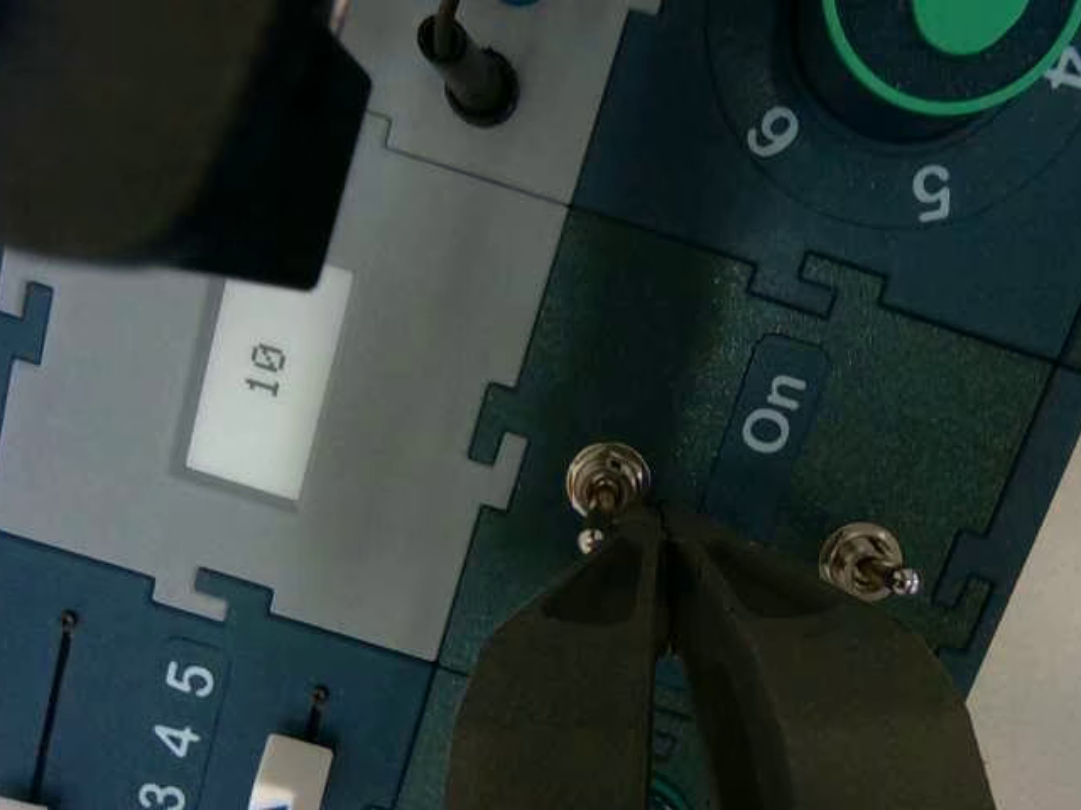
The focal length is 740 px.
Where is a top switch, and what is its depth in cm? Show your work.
Position in the image: (605, 481)
Edge pixels: (574, 510), (637, 451)
Span in pixels = sqrt((637 - 574)^2 + (510 - 451)^2) = 86 px
Actual span: about 1.7 cm
Depth = focal length * actual span / span in pixels = 740 * 1.7 / 86 = 14.6 cm
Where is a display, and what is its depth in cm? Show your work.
Position in the image: (267, 385)
Edge pixels: (207, 359), (327, 388)
Span in pixels = sqrt((327 - 207)^2 + (388 - 359)^2) = 123 px
Actual span: about 2.5 cm
Depth = focal length * actual span / span in pixels = 740 * 2.5 / 123 = 15.0 cm
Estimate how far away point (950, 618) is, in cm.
15.2
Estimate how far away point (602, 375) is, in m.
0.14
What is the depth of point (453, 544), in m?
0.15
